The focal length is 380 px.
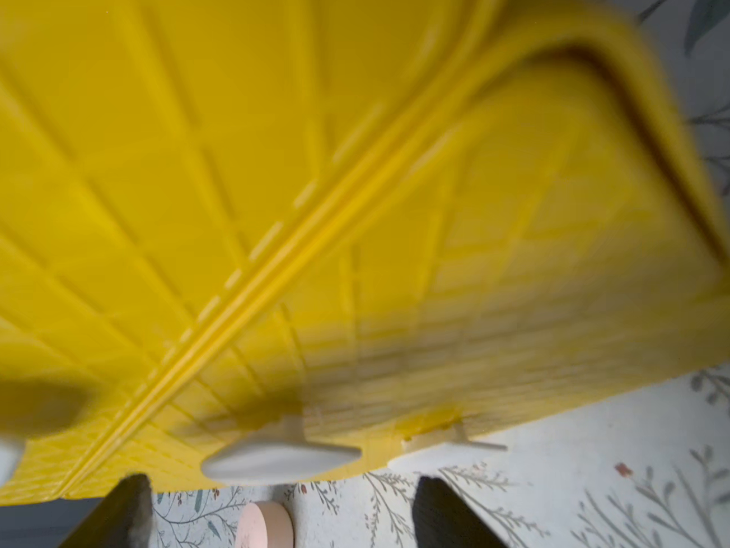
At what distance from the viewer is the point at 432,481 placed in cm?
9.2

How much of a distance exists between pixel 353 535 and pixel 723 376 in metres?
0.174

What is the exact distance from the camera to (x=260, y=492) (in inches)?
10.96

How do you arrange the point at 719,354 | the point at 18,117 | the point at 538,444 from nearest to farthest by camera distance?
the point at 18,117 → the point at 719,354 → the point at 538,444

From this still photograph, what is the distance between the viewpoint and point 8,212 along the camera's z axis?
3.2cm

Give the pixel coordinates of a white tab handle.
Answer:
(279, 458)

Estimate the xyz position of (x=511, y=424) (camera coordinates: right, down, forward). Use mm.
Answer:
(57, 57, 169)

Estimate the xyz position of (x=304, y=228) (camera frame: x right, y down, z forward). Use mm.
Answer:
(-7, -5, 44)

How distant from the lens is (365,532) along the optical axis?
20.9cm

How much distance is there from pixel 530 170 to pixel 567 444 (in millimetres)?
144

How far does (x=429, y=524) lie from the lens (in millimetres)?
92

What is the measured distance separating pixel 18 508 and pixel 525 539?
680 millimetres

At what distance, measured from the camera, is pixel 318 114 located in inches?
1.44

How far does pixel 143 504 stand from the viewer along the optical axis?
0.260 feet

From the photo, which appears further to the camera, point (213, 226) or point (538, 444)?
point (538, 444)

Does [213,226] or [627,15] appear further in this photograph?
[627,15]

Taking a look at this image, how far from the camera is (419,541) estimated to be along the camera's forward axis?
0.322 feet

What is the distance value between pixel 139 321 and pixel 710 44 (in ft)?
0.669
